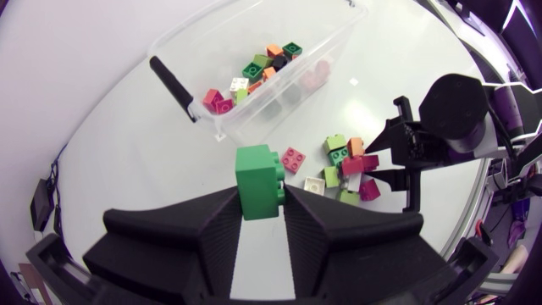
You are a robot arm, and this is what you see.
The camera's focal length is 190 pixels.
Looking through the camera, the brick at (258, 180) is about 9.6 cm away.
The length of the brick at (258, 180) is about 4.3 cm.
